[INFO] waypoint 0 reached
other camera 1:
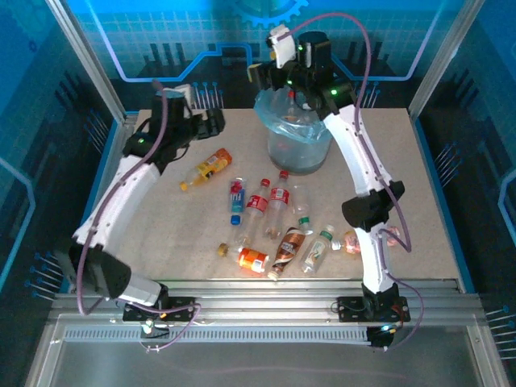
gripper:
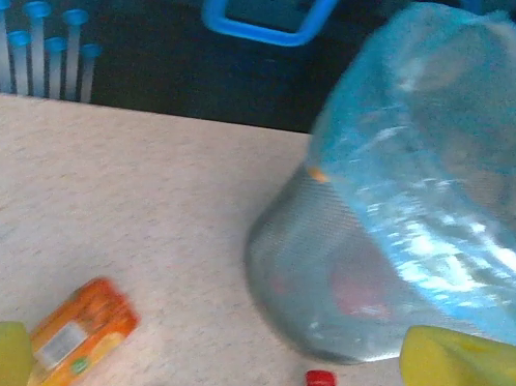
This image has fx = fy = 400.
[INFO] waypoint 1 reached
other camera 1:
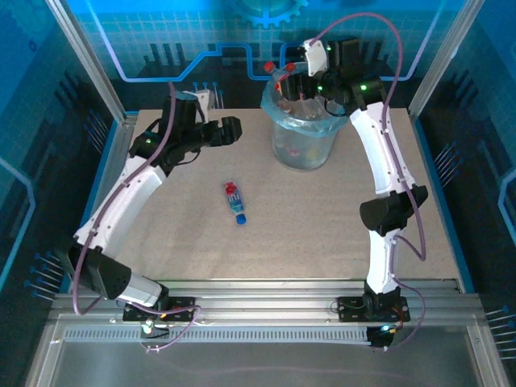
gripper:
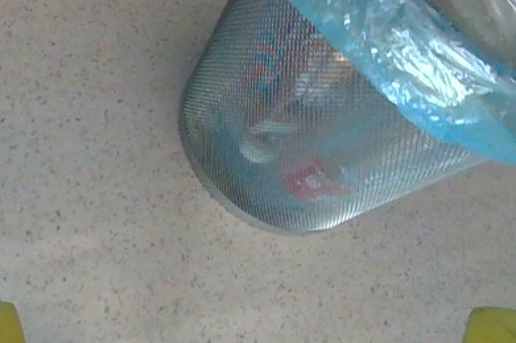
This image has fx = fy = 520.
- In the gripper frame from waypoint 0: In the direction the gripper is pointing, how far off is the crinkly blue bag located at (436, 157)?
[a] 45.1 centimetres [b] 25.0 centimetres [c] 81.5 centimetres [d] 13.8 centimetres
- [d] 13.8 centimetres
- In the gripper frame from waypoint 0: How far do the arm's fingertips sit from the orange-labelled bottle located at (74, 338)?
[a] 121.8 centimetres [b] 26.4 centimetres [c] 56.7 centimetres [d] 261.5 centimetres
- [b] 26.4 centimetres
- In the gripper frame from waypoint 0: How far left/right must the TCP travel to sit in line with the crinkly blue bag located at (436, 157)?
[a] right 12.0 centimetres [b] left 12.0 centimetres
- [a] right 12.0 centimetres
